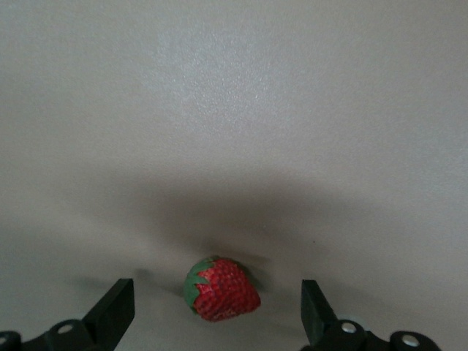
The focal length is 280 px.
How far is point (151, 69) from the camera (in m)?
0.149
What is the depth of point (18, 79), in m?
0.150
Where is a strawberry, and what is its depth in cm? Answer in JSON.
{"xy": [220, 292], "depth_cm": 14.3}
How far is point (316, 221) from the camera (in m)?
0.159
